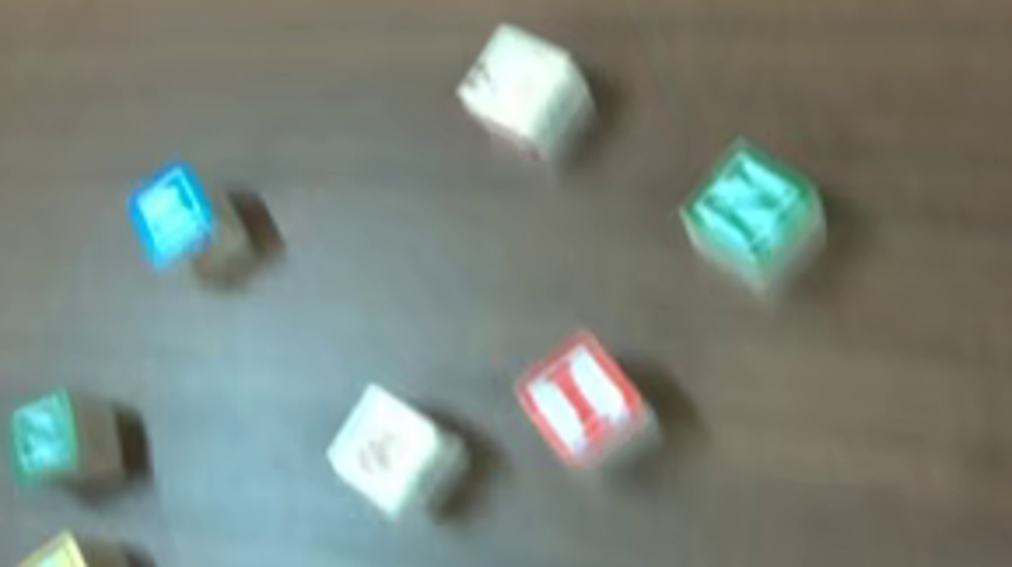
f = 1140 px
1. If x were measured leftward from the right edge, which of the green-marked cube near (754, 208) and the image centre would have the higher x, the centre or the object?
the centre
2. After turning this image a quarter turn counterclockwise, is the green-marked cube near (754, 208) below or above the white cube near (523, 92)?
above
